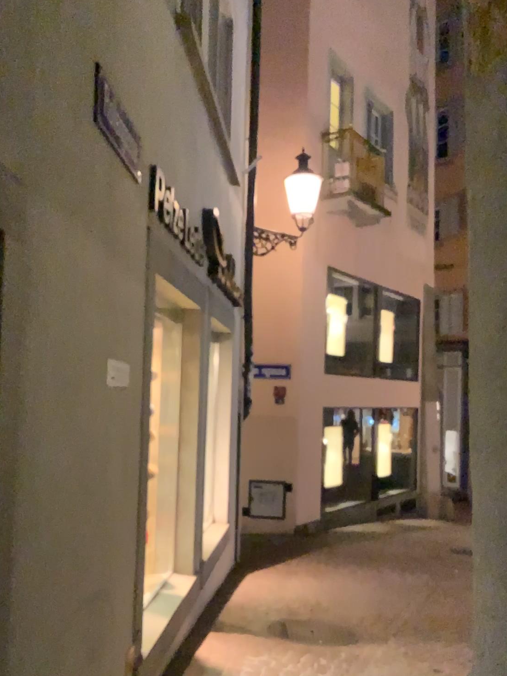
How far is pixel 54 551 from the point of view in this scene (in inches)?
88.5

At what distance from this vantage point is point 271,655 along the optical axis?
4.45 metres

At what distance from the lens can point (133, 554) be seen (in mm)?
3385

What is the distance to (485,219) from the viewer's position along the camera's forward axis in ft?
8.13

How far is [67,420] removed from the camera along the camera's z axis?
237 centimetres

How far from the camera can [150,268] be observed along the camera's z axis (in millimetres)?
3812

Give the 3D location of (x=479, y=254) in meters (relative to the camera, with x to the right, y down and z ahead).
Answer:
(0.74, -0.27, 2.47)

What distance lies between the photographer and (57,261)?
7.34ft

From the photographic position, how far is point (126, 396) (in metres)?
3.17

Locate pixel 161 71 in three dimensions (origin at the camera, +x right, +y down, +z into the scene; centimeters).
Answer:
(-48, -138, 388)

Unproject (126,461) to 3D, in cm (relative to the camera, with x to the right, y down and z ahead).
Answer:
(-55, 54, 320)

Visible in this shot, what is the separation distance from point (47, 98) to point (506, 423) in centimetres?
168

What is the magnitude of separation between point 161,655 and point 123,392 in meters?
1.77

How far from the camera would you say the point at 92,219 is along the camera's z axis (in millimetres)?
2562

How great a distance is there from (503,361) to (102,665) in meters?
1.85

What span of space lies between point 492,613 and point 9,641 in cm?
142
